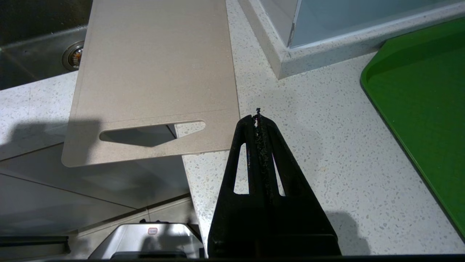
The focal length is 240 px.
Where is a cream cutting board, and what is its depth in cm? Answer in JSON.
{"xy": [152, 73], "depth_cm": 38.5}
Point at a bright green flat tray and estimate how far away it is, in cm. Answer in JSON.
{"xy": [421, 91], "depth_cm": 36.7}
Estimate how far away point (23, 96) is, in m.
0.374
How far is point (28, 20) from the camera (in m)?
0.636
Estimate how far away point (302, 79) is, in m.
0.378
